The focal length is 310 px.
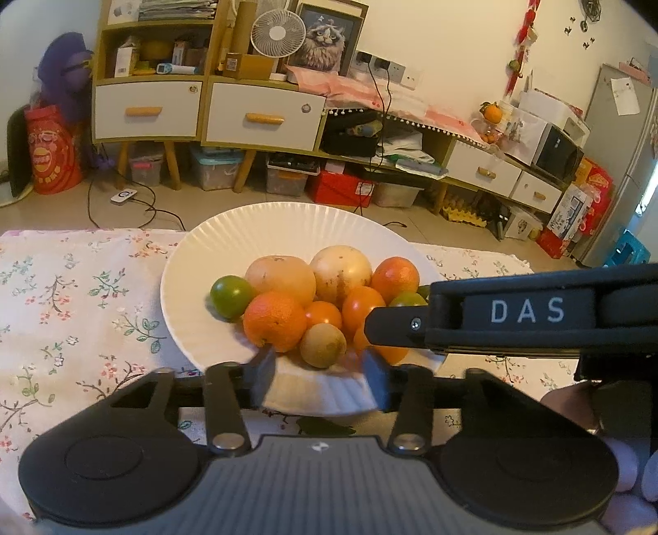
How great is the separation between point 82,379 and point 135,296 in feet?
0.267

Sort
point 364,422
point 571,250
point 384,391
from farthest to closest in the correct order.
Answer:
point 571,250 → point 364,422 → point 384,391

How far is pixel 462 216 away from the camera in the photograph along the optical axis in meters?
1.341

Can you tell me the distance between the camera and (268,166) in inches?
38.36

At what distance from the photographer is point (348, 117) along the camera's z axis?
90.1 centimetres

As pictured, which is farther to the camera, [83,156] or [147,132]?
[83,156]

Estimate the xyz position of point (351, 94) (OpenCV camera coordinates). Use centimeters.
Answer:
(10.3, -60.9, 86.1)

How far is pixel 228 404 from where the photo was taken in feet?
0.248

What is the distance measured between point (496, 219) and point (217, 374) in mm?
1607

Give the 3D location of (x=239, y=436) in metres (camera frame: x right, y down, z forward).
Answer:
(-0.019, 0.036, 0.062)

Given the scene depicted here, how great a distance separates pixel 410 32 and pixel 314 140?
2.278ft

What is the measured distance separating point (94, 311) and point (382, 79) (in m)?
1.247

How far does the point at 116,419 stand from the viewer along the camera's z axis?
0.191ft

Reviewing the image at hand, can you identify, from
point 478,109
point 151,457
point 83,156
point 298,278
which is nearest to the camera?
point 151,457

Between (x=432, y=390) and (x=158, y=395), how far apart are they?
8.0 centimetres

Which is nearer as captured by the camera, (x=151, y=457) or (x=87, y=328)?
(x=151, y=457)

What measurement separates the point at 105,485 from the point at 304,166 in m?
1.073

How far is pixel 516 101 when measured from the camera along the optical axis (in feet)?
3.814

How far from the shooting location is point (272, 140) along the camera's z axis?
907 millimetres

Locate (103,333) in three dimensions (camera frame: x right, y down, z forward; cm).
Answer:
(-15.0, 3.6, 17.2)

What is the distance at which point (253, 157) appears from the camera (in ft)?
3.162

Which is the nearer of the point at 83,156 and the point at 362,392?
the point at 362,392

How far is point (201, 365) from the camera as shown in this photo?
143 mm
